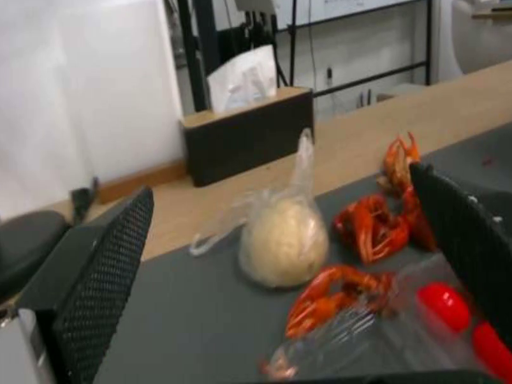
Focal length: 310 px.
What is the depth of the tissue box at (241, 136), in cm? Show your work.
Actual size: about 22.2 cm
Opposite edges: (186, 153), (313, 116)
Size in the image = sqrt((313 - 186)^2 + (153 - 116)^2) = 132 px
Depth = focal length * actual size / size in the image = 310 * 22.2 / 132 = 52.1 cm
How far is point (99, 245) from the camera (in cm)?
8.5
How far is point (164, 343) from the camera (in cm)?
26.6
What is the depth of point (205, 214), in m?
0.432
